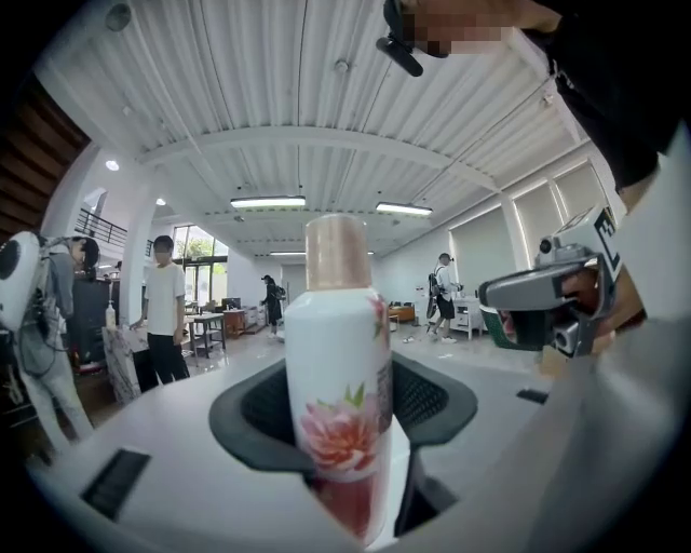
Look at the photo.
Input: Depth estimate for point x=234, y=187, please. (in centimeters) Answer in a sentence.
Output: Point x=234, y=187 lies at roughly 220 centimeters from the camera.
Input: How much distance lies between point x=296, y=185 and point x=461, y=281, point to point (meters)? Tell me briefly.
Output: Straight-line distance, point x=296, y=185 to point x=461, y=281: 4.32 meters.
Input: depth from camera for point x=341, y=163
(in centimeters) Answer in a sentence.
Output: The depth of point x=341, y=163 is 208 centimeters.
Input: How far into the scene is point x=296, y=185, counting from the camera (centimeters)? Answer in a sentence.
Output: The camera sees point x=296, y=185 at a depth of 245 centimeters.
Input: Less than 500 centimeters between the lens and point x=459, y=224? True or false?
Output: true
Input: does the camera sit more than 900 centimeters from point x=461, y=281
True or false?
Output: false
